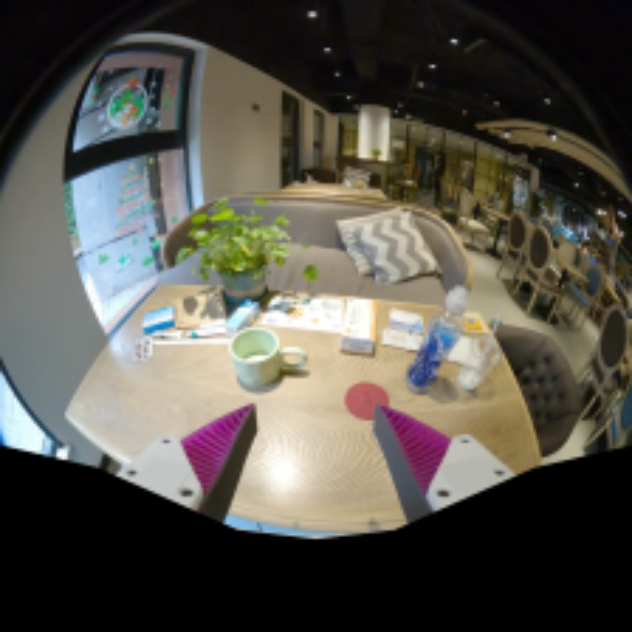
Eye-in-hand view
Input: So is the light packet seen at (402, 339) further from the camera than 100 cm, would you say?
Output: No
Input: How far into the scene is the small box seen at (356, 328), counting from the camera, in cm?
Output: That's 56.7 cm.
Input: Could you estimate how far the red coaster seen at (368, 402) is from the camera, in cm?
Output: That's 46.4 cm.
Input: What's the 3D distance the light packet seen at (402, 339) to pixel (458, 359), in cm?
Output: approx 16.4 cm
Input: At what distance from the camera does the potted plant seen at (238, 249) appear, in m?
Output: Estimated at 0.582 m.
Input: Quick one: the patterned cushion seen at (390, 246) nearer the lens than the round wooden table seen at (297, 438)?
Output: No
